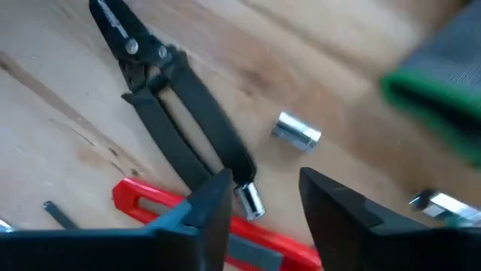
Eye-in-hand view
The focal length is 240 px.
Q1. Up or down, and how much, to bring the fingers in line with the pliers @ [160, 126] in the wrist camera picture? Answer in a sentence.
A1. Jog 0.006 m up.

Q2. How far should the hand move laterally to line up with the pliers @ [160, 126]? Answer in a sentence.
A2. I'd say 0.065 m left.

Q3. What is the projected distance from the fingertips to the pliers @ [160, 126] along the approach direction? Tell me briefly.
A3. The pliers @ [160, 126]: 0.054 m.

